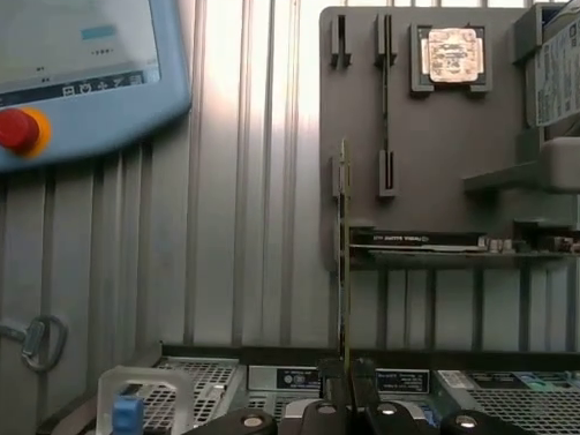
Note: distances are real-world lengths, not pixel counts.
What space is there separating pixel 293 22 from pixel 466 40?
143 mm

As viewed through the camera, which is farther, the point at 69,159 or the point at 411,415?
the point at 69,159

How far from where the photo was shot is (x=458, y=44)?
0.351 metres

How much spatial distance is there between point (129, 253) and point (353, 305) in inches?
7.46

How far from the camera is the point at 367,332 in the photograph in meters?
0.373

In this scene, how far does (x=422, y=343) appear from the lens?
1.214 ft

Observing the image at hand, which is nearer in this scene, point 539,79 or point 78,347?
point 539,79

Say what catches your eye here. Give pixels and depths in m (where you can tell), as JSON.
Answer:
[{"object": "expansion card", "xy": [468, 241], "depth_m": 0.291}, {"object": "red button", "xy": [15, 129], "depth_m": 0.327}, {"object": "ram", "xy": [343, 252]}]

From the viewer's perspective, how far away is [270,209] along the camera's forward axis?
0.376 meters

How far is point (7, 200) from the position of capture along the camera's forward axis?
388mm

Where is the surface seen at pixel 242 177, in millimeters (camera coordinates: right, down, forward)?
(-38, -33, 378)

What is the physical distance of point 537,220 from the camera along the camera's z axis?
0.337 m

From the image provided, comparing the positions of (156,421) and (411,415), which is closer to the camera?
(411,415)

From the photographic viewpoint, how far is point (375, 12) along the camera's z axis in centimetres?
36.8

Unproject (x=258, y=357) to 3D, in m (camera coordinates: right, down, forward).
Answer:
(-0.024, 0.109, 0.360)

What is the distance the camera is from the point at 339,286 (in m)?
0.372

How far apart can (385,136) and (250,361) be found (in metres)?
0.208

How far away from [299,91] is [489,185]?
0.169m
